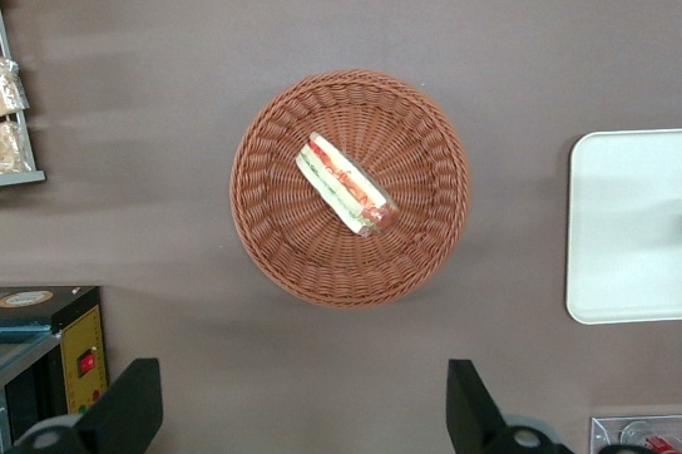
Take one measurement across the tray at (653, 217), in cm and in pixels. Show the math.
Physical span: about 25.4 cm
Opposite edges: (653, 131), (653, 320)
Span in the image = 320 - 131 = 189 px
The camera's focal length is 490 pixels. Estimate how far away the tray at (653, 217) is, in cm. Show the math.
Depth = focal length * physical span / span in the image = 490 * 25.4 / 189 = 65.9 cm
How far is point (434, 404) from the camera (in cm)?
69.0
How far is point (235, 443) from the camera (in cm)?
67.3
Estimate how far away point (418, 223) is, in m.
0.61
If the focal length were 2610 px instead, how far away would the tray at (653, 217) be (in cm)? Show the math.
Depth = focal length * physical span / span in the image = 2610 * 25.4 / 189 = 350.8 cm
